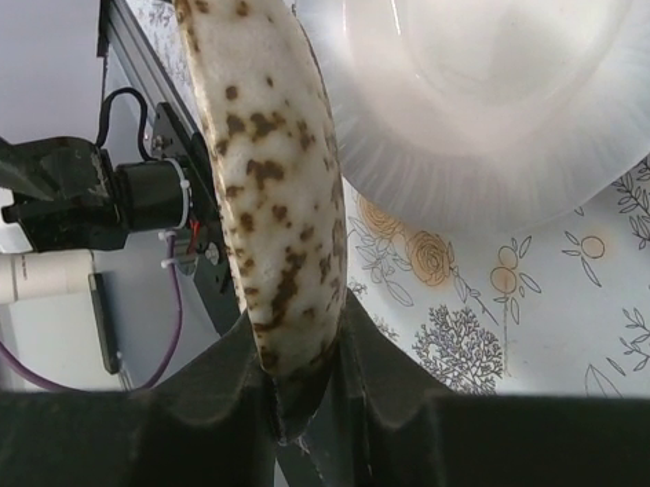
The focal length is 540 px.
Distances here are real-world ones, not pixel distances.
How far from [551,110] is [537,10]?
0.119 ft

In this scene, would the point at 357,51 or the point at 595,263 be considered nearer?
the point at 595,263

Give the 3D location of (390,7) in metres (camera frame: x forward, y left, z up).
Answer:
(0.234, -0.029, 0.104)

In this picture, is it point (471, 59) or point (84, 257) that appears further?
point (84, 257)

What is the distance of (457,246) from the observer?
243mm

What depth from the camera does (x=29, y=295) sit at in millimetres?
892

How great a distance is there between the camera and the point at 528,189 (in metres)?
0.17

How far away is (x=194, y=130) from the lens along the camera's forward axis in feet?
1.58

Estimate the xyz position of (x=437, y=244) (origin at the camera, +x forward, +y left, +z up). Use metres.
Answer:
(0.254, -0.052, 0.000)

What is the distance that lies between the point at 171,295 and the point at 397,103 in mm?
433

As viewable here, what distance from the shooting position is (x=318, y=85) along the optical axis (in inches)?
3.32

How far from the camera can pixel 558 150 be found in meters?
0.16

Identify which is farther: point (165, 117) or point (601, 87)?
point (165, 117)

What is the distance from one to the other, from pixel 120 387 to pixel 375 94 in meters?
0.83

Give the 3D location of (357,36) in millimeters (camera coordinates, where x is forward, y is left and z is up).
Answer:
(234, -14, 91)

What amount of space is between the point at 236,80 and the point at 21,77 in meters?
0.71

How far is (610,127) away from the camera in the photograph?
0.482ft

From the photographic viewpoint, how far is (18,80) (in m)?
0.65

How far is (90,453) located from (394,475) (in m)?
0.03

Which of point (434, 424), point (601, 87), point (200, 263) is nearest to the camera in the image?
point (434, 424)

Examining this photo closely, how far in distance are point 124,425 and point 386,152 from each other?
195 mm

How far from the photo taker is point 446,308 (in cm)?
25.4

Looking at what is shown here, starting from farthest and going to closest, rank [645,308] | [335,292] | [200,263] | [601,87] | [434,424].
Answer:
1. [200,263]
2. [645,308]
3. [601,87]
4. [335,292]
5. [434,424]
